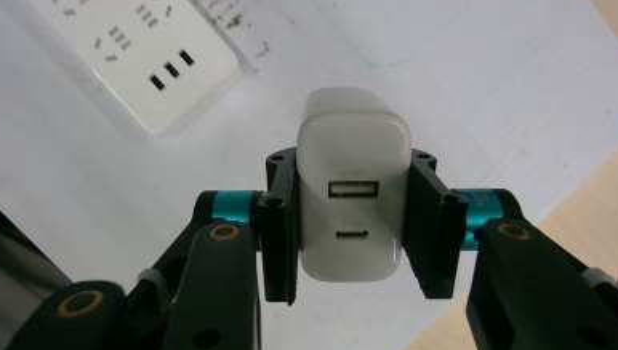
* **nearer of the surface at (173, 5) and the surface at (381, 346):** The surface at (173, 5).
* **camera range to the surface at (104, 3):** 0.250 meters.
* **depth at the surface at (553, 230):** 0.323 meters.
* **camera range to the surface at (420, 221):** 0.094 meters.
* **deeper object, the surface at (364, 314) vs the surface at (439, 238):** The surface at (364, 314).
